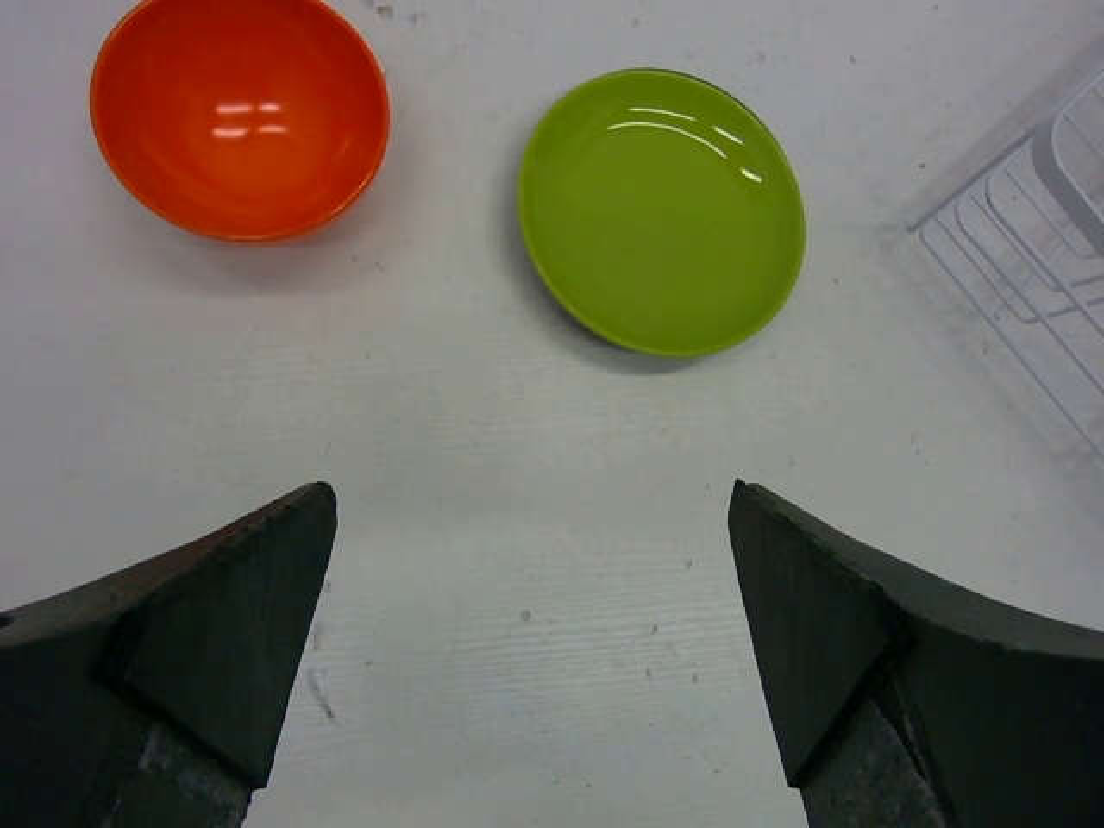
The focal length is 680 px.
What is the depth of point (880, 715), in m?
0.082
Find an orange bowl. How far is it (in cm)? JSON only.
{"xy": [238, 112], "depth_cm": 29.3}
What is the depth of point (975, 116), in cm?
40.6
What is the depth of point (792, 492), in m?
0.354
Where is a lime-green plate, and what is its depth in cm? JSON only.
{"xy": [664, 207], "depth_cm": 34.3}
